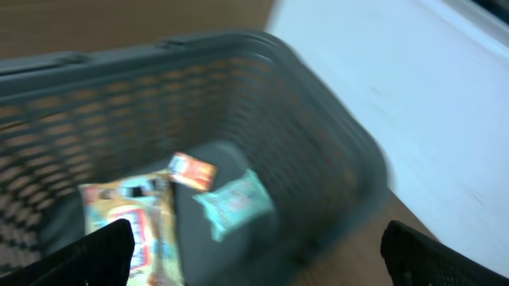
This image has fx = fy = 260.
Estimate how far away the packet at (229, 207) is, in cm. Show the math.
True span: about 12.1 cm
Edges: (207, 218), (266, 190)
Apparent span = sqrt((266 - 207)^2 + (218 - 190)^2) = 65 px
Distance from the camera = focal length * true span / apparent span = 260 * 12.1 / 65 = 48.4 cm
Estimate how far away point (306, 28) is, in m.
0.65
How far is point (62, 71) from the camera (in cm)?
26.1
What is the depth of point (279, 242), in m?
0.46
